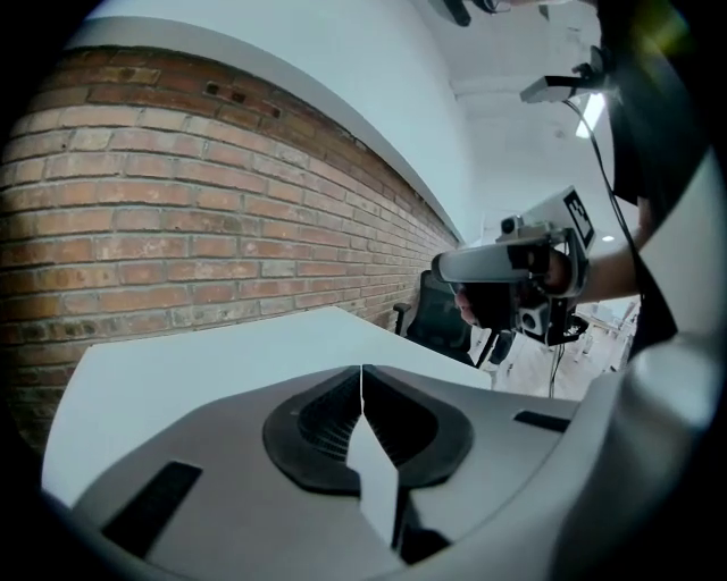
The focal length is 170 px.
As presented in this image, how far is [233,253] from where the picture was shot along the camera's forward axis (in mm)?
369

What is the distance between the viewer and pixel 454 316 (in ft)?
3.857

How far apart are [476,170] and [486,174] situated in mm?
227

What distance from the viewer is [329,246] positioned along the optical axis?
2.009 feet

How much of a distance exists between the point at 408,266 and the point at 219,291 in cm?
109.9

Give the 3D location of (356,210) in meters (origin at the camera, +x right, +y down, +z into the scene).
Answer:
(-0.033, -0.318, 0.669)

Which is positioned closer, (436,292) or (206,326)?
(206,326)

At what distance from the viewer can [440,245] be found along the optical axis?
69.23 inches

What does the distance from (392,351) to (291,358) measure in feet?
0.835

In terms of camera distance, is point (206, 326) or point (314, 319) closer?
point (206, 326)

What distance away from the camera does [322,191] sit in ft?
1.713

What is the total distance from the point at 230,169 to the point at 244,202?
0.091 metres

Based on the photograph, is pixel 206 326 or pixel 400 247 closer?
pixel 206 326

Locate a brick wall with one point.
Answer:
(170, 228)

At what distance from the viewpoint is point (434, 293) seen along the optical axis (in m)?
1.281

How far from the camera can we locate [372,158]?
649mm

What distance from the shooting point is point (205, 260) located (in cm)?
31.7

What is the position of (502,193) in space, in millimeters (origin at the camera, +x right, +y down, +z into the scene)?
(2374, -1619, 2241)
